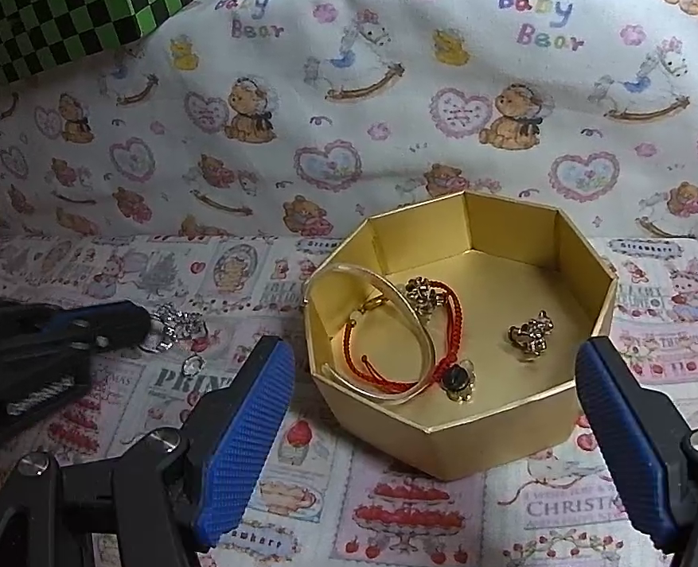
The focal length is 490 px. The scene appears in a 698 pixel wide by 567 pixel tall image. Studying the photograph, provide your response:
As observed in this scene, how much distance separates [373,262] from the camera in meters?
0.244

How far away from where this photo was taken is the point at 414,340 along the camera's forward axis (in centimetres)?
22.0

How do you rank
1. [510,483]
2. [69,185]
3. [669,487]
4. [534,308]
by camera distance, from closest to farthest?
1. [669,487]
2. [510,483]
3. [534,308]
4. [69,185]

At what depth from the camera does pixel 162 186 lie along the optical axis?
29.3cm

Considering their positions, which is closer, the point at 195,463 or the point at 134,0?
the point at 195,463

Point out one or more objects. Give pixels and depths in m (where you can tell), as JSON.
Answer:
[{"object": "chain", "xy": [174, 321]}, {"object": "red cord bracelet", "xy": [381, 347]}, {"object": "gold octagonal box", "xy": [501, 435], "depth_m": 0.153}, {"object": "clear bangle", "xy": [393, 296]}]

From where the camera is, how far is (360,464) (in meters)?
0.186

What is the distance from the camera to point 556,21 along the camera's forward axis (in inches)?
6.30

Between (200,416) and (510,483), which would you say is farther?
(510,483)

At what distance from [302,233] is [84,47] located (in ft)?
0.545

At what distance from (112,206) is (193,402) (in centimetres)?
17.0

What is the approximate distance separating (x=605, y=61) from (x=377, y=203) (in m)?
0.140

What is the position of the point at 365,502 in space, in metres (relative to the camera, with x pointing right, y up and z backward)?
(0.003, -0.084, -0.175)

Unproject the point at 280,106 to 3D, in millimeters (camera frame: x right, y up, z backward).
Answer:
(-36, 85, -229)

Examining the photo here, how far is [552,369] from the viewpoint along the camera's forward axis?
0.616 ft

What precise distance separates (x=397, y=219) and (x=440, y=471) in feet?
0.392

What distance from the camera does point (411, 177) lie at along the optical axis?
0.244 m

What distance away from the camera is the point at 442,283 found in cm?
22.8
